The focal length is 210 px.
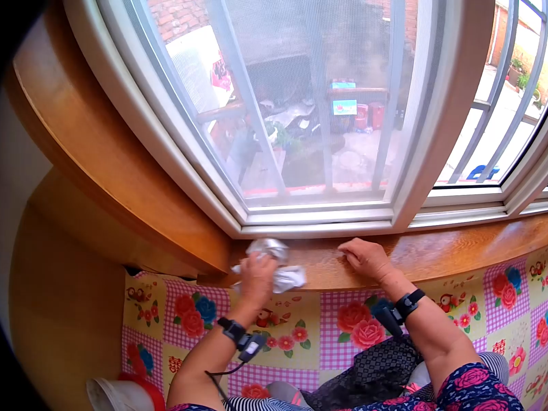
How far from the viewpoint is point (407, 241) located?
45.9 cm

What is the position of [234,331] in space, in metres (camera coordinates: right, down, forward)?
(-0.081, 0.238, 0.346)

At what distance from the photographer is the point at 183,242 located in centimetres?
38.2

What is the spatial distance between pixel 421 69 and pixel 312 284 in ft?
1.573

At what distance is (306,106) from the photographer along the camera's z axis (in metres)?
2.491

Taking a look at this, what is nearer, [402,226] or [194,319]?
[402,226]

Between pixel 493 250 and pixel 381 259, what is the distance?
0.409 meters

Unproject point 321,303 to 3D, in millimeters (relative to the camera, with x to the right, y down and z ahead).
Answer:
(140, 306, 593)

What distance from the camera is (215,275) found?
21.83 inches

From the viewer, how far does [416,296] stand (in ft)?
0.974

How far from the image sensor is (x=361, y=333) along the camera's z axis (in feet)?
1.695

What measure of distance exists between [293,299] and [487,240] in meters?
0.641

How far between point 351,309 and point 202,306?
0.525 m

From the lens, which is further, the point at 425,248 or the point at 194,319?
the point at 194,319

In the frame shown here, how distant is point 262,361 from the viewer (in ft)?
1.785

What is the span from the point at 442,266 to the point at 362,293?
0.262 metres

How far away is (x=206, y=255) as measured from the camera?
452 mm

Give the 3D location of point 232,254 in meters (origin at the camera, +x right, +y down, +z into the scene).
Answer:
(-0.118, 0.138, 0.577)

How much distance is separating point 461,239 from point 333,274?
384 millimetres

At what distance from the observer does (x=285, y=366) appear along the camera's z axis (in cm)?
51.8
